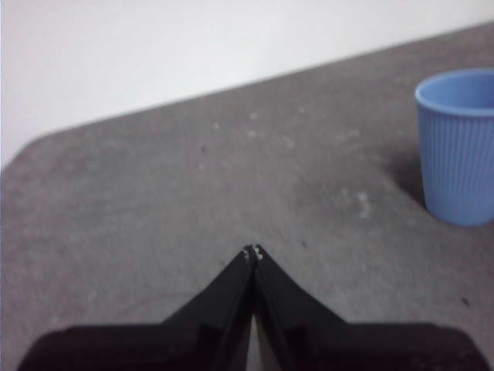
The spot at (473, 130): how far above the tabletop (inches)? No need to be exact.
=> 4 inches
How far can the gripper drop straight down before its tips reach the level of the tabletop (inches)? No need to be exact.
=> 5 inches
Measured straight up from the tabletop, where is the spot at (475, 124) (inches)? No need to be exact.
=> 4 inches
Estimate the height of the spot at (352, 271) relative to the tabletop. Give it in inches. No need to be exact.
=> 0 inches
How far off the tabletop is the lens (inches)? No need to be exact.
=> 8 inches
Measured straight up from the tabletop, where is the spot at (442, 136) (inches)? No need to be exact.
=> 3 inches
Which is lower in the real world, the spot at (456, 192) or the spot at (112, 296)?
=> the spot at (112, 296)
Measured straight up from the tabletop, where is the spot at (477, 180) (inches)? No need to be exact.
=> 2 inches
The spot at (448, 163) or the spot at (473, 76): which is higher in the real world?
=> the spot at (473, 76)
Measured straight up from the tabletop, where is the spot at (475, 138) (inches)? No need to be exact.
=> 3 inches
